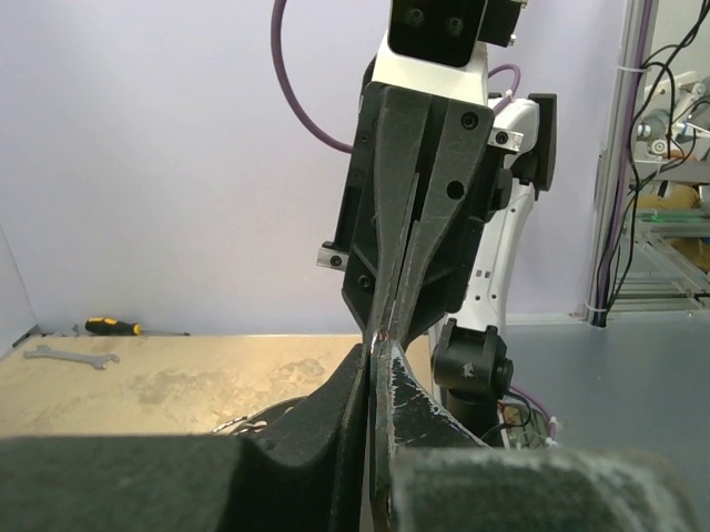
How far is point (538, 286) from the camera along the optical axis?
2.692 ft

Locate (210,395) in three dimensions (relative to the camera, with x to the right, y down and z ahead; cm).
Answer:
(-20.8, 18.8, 71.3)

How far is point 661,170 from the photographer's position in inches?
28.49

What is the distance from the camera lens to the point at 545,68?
2.237 ft

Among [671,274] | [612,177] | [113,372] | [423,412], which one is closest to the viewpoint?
[423,412]

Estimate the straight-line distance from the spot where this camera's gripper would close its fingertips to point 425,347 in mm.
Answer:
646

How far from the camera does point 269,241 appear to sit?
83.9 centimetres

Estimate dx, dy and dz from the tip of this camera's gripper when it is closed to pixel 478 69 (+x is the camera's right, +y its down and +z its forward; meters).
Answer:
(0.050, -0.117, 0.068)

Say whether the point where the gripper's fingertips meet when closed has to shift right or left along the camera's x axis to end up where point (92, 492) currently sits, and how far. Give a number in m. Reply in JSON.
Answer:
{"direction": "left", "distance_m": 0.025}

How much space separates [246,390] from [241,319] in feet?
0.718

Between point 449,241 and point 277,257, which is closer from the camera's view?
point 449,241

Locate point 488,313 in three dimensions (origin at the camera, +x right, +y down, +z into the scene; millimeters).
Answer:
(150, 53, 523)

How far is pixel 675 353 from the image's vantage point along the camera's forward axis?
0.705 meters

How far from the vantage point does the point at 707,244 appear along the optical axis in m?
1.217

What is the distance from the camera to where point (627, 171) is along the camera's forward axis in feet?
2.288

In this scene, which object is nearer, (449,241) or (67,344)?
(449,241)

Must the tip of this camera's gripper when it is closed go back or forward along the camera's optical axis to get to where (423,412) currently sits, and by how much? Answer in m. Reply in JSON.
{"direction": "back", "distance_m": 0.059}

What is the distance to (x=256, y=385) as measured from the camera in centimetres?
72.7

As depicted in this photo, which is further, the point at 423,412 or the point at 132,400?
the point at 132,400

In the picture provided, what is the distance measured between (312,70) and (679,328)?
74.2 cm

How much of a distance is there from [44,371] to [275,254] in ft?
1.321

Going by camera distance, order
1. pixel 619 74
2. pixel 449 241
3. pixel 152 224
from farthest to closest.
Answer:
1. pixel 152 224
2. pixel 619 74
3. pixel 449 241

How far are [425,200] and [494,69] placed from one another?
0.585 meters

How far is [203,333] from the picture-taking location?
92.7 cm

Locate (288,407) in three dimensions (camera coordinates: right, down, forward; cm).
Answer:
(-8.9, 19.5, 66.6)

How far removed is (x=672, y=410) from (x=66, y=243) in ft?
3.295
